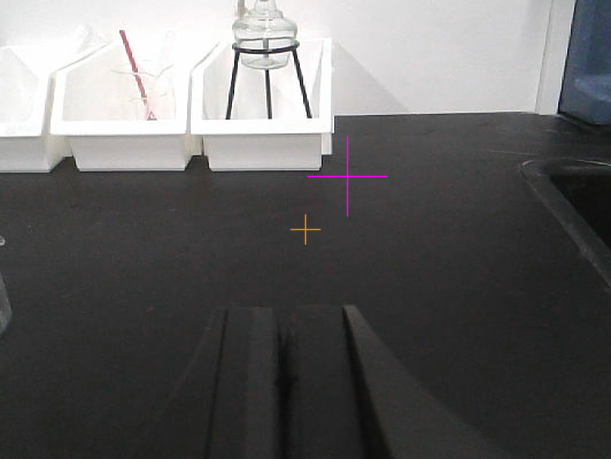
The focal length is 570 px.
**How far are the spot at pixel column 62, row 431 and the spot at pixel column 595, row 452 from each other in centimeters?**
It's about 29.1 centimeters.

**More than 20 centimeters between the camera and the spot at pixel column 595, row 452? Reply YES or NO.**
YES.

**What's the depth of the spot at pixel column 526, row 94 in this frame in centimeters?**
Roughly 81.5 centimeters.

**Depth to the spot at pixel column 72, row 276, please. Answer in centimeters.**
Somewhere near 47.1 centimeters.

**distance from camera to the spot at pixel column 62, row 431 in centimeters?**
Roughly 33.0 centimeters.

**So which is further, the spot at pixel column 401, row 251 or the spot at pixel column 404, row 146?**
I'd go with the spot at pixel column 404, row 146.

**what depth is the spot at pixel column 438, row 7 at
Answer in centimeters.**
Approximately 75.9 centimeters.

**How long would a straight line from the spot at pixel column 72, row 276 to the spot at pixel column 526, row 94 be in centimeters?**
Close to 65.5 centimeters.

